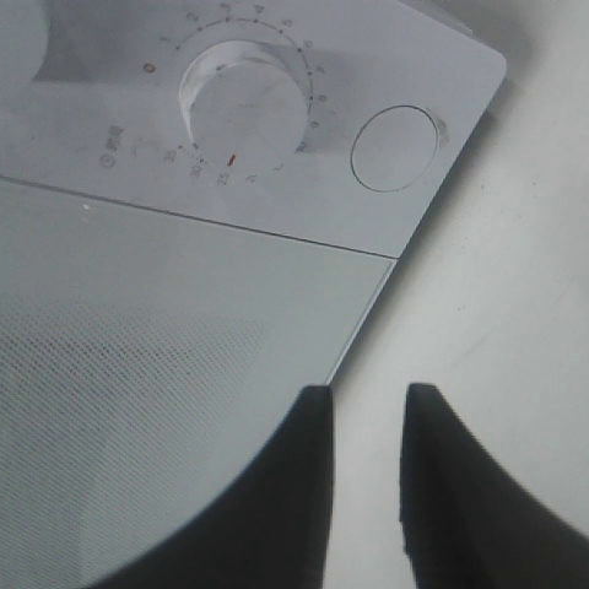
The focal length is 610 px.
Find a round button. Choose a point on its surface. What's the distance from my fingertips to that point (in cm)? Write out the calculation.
Where the fingertips would meet: pixel (364, 431), depth ~ 12.0 cm
Round button: pixel (394, 147), depth ~ 23.2 cm
Ahead = object depth - fingertip depth = 23.2 - 12.0 = 11.2 cm
Right of the fingertips ~ 1.2 cm
Down from the fingertips ~ -7.8 cm
Straight-line distance = sqrt(ahead**2 + right**2 + down**2) = sqrt(11.2**2 + 1.2**2 + (-7.8)**2) = 13.7 cm
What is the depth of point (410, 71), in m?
0.22
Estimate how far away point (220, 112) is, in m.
0.18
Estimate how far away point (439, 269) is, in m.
0.27
